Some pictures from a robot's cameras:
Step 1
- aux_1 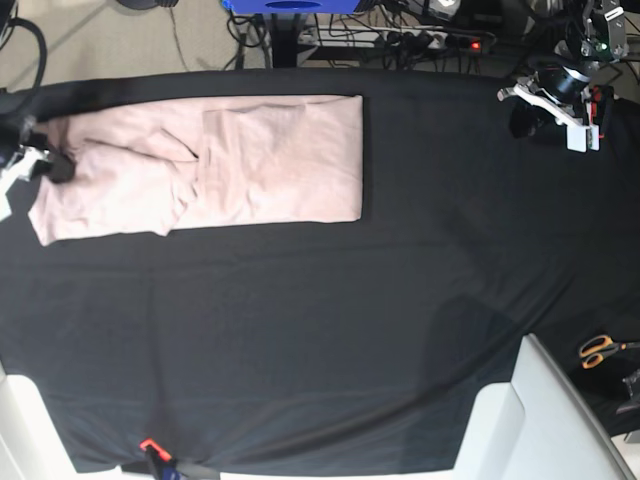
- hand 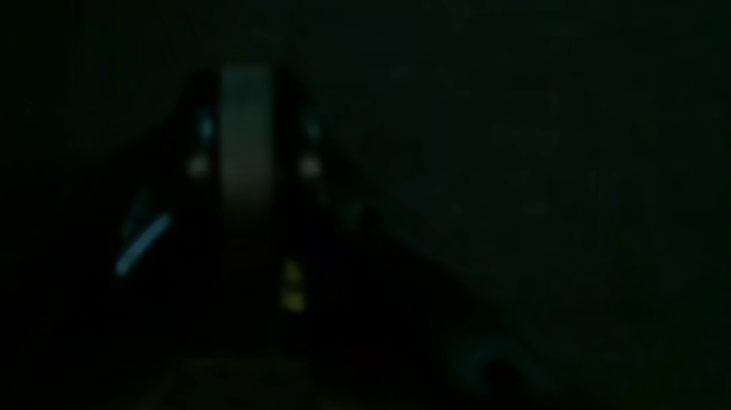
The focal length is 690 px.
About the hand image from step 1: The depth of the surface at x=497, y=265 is 19 cm.
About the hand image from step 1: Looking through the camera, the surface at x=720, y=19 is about 21 cm away.
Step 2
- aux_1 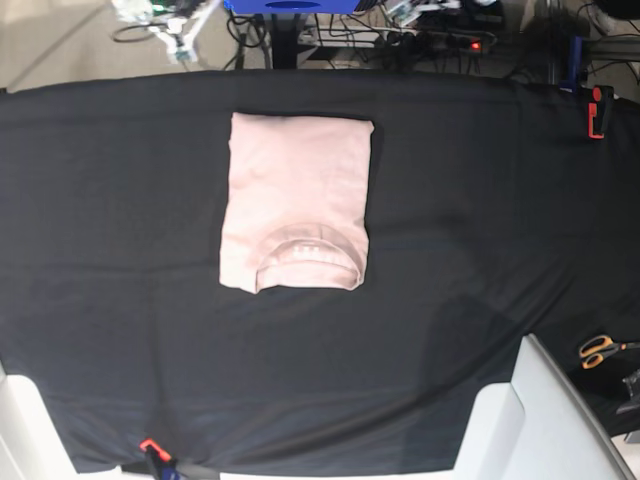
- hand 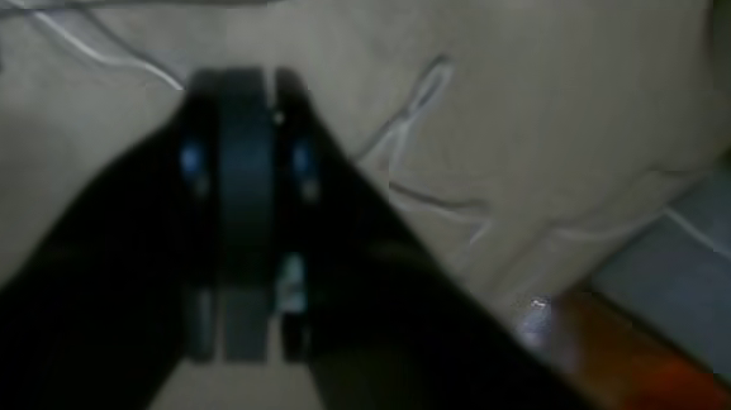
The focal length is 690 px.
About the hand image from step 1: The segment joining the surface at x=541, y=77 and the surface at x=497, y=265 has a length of 5 cm.
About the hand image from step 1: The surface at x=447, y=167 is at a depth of 18 cm.
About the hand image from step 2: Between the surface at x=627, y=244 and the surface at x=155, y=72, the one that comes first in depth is the surface at x=155, y=72.
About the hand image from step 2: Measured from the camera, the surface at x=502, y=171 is 119 cm away.
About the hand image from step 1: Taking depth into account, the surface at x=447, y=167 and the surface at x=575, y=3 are 6 cm apart.
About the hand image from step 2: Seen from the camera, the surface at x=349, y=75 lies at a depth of 91 cm.
